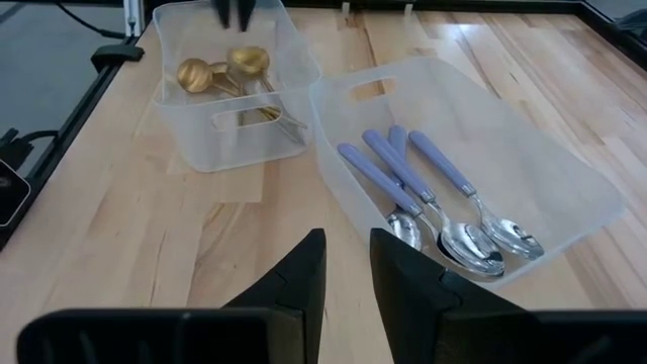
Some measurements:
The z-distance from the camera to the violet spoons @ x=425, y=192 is 11.6 in.
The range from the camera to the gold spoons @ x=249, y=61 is 16.1 in.
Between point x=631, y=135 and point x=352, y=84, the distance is 13.6 in.
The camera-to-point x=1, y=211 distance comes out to 9.9 in.
